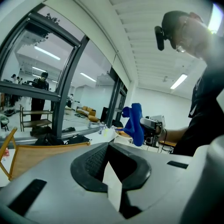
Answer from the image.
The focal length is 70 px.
Does the camera see the cloth at x=135, y=124 at a greater distance than pixel x=165, y=82? Yes or no? No.
Check if pixel x=163, y=92 is closer to camera than pixel x=134, y=68. Yes or no? No.
Pixel x=53, y=91 is how far from the camera? Depth: 2.1 feet.
How far back from the lens is pixel x=52, y=127? It's 2.6 feet away.
